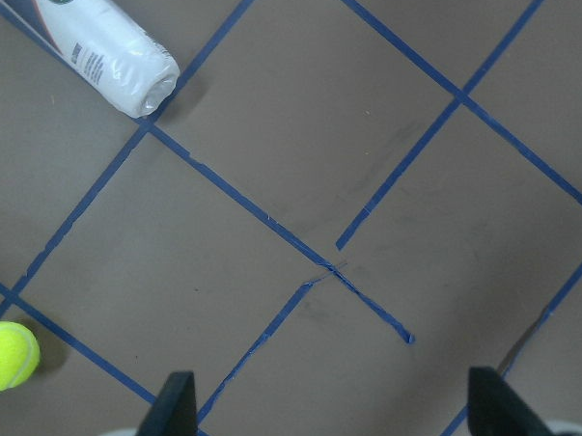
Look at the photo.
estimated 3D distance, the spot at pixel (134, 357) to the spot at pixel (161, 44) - 34.5 cm.
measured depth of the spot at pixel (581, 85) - 49.2 cm.
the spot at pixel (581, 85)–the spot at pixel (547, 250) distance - 18.7 cm.
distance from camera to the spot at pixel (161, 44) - 47.9 cm.
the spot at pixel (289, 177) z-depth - 49.3 cm.
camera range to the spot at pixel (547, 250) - 50.7 cm.
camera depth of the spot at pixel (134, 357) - 50.6 cm.
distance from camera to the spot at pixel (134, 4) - 47.4 cm.
